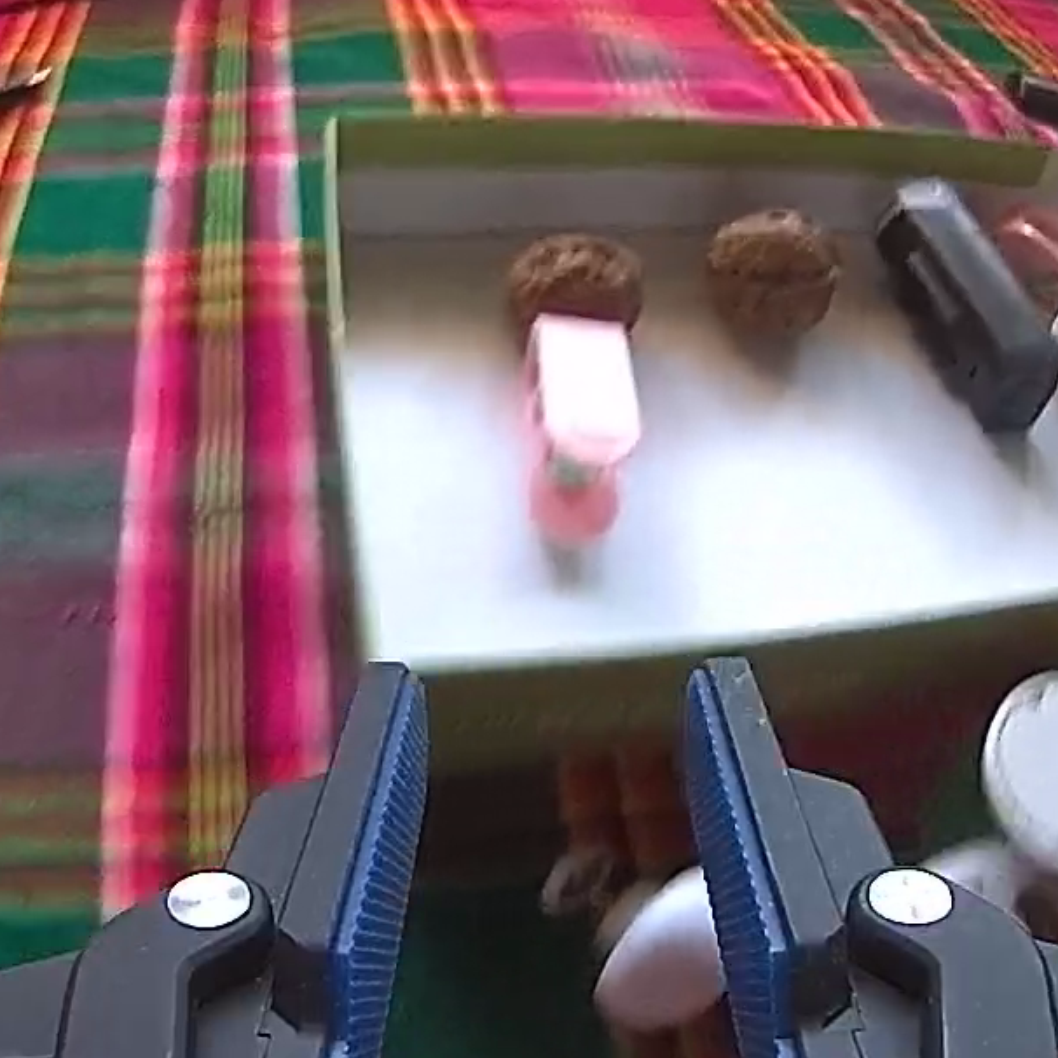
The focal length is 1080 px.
<question>Wider than 1 centimetre? I mean the walnut at pixel (769, 267). (Y/N)</question>
<answer>Y</answer>
<question>At what distance from the camera does the walnut at pixel (769, 267) appear? A rough figure will do.</question>
<answer>Approximately 24 centimetres</answer>
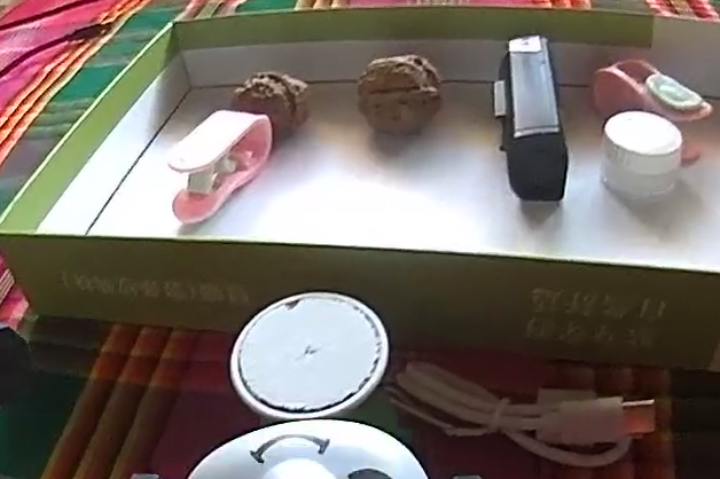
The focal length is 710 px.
<question>At what distance from the camera does the pink clip at pixel (224, 155) appear? A rough figure will do.</question>
<answer>Approximately 24 centimetres</answer>
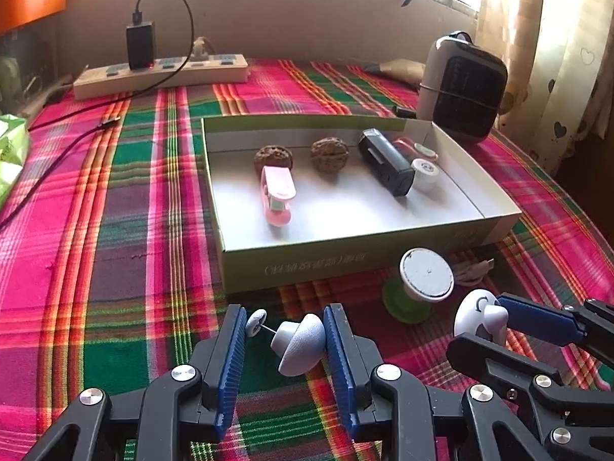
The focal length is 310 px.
<question>At what distance from the camera does the walnut at pixel (330, 153) appear? A rough figure will do.</question>
<answer>Approximately 24 centimetres</answer>
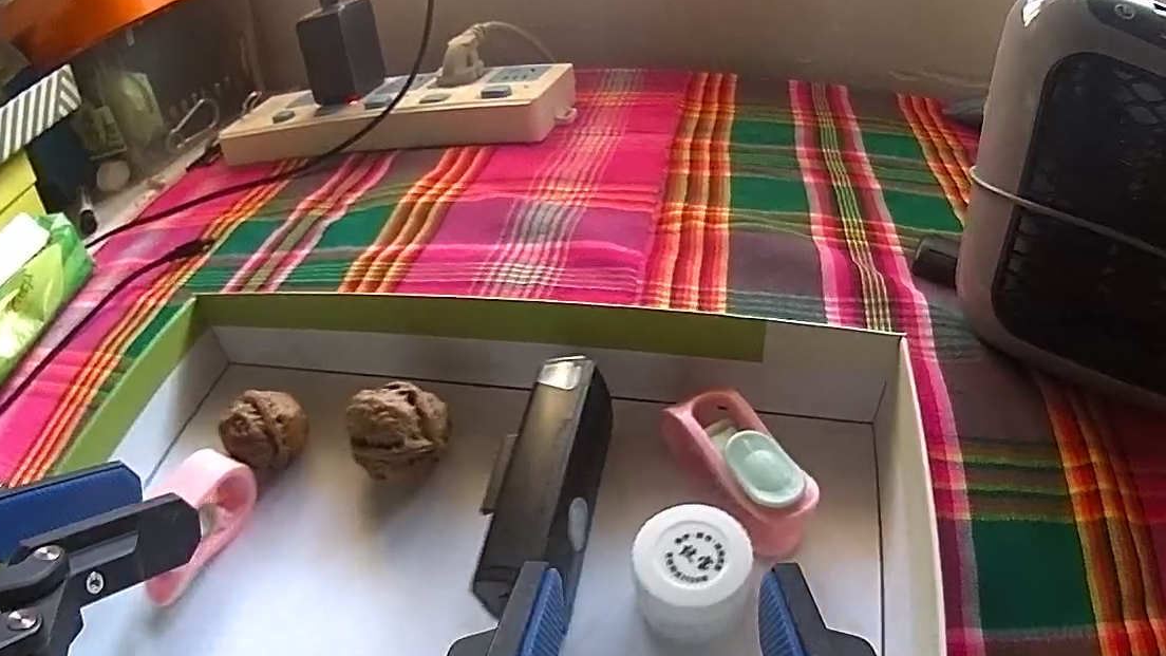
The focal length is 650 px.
<question>At what distance from the camera does the pink clip at pixel (773, 522) appear? A rough figure will do.</question>
<answer>Approximately 14 centimetres</answer>
